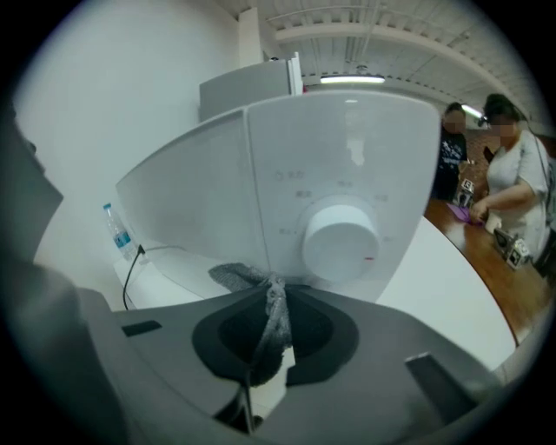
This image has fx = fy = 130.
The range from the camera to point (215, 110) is 549 millimetres.
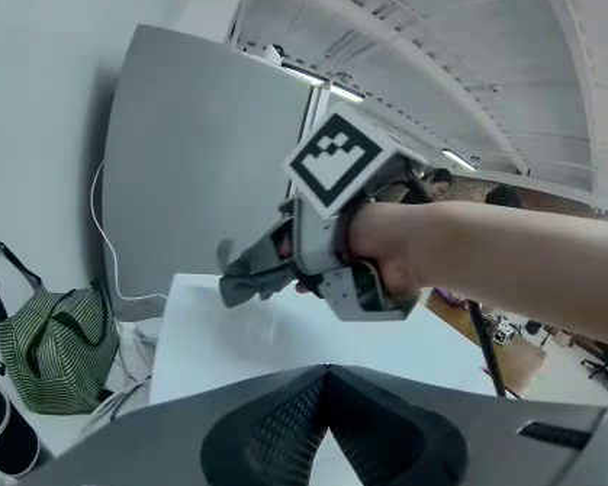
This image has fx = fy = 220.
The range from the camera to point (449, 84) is 1917 millimetres.
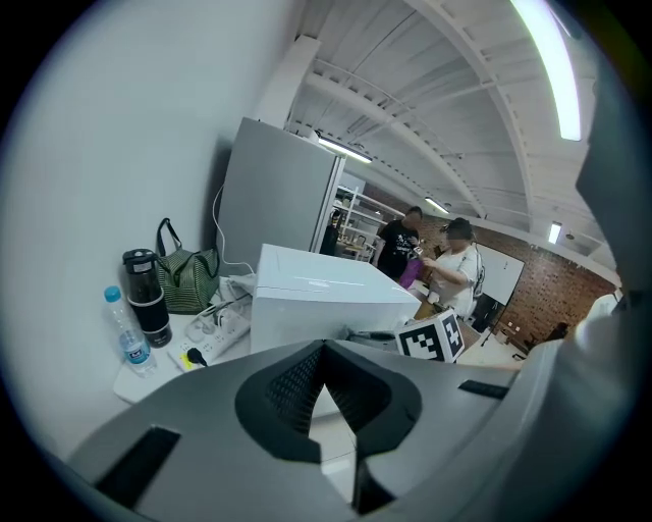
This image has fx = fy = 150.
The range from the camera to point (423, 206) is 4080 millimetres.
